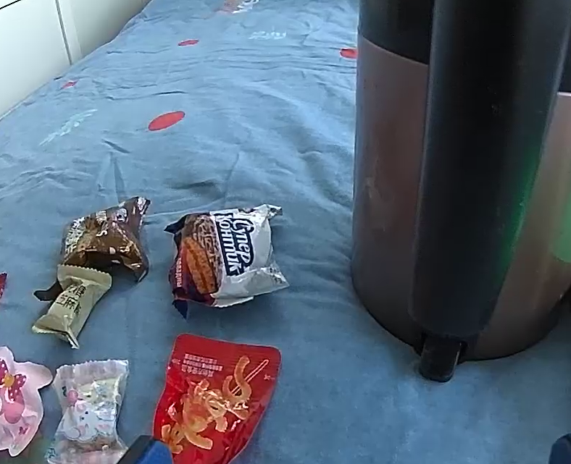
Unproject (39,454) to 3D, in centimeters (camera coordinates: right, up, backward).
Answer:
(-14.9, -11.8, -20.7)

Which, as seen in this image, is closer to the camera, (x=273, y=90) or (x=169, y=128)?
(x=169, y=128)

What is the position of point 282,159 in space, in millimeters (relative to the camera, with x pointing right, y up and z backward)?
(-4, 63, -387)

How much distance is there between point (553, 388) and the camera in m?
0.194

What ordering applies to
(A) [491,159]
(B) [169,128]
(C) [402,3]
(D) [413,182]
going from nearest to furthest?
(A) [491,159], (C) [402,3], (D) [413,182], (B) [169,128]

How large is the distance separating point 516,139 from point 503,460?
154mm

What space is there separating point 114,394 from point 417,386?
0.542 ft

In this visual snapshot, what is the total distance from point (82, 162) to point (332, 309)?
33.8 cm

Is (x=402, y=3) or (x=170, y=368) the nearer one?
(x=402, y=3)

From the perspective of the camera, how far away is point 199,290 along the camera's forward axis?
25.6 centimetres

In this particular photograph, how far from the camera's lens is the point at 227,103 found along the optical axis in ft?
1.649

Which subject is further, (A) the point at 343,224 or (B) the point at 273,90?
(B) the point at 273,90

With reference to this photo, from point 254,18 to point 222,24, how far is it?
75 millimetres

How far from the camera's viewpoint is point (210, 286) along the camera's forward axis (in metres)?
0.255

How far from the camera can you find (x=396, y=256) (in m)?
0.214

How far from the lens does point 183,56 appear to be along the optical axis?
747 millimetres

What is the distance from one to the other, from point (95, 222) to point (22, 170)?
26.8cm

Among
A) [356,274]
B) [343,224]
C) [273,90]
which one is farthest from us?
[273,90]

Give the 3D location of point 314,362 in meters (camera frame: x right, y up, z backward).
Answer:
(0.014, -0.068, -0.228)

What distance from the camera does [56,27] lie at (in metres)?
1.198

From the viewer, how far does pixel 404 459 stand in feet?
0.580

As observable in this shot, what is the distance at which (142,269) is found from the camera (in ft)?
0.966

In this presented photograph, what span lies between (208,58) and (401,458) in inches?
26.51
